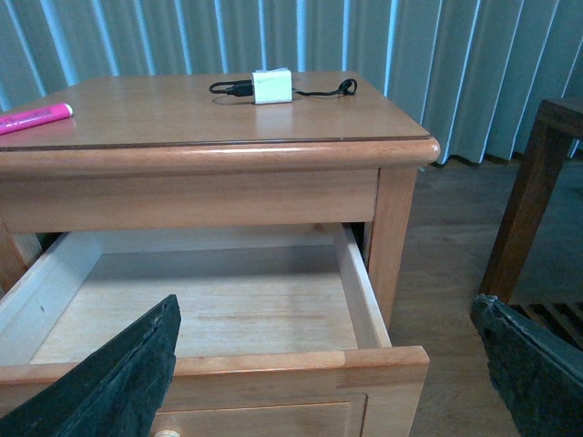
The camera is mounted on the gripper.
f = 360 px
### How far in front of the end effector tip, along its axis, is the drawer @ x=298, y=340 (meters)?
around 0.19 m

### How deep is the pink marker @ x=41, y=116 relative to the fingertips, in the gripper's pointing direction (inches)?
around 12 in

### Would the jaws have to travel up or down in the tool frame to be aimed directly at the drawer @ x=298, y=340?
down

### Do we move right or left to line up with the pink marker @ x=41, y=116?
left

